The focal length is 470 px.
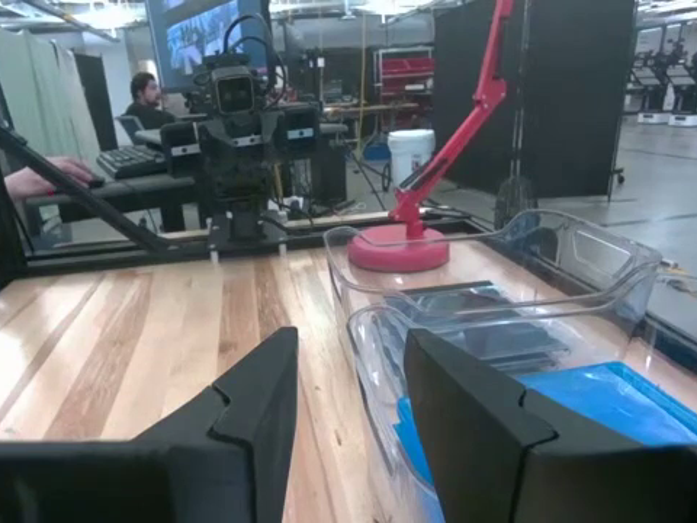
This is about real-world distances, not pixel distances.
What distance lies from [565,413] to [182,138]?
1.832 ft

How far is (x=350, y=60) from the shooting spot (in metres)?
4.91

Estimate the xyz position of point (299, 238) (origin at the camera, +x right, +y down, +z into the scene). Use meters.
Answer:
(-0.082, -0.037, 0.780)

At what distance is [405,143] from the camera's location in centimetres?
529.7

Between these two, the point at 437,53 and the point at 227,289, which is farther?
the point at 437,53

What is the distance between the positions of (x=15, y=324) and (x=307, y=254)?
40.4cm

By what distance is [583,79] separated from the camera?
4.39 meters

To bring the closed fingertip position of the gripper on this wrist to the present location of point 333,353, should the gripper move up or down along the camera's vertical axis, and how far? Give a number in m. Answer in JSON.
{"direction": "down", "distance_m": 0.067}

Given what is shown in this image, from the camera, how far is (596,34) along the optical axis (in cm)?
426.8

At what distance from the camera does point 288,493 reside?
0.29 m

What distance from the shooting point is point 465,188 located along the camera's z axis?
5.37 meters

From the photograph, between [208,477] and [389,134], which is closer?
[208,477]

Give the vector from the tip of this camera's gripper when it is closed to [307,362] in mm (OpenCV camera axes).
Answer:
(-40, 72, 318)

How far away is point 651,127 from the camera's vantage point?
5.48 m

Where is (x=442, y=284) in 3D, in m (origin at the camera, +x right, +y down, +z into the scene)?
(0.120, 0.029, 0.628)

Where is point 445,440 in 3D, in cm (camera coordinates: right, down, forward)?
(1.7, 3.1, 8.4)

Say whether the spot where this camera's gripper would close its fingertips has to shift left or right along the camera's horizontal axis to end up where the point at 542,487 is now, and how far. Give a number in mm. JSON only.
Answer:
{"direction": "right", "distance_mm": 21}

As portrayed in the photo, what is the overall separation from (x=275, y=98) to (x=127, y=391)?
15.38 inches

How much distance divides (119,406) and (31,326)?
245 mm

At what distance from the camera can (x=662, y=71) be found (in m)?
5.25

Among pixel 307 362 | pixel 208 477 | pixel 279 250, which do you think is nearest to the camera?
pixel 208 477

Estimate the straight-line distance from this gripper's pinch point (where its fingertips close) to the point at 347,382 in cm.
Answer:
30.1

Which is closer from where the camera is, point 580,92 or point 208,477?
point 208,477

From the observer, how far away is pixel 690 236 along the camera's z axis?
11.695 feet

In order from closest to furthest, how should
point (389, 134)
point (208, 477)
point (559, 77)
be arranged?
point (208, 477) < point (559, 77) < point (389, 134)

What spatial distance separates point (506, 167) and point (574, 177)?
0.63 m

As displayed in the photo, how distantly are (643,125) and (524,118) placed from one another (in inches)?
75.51
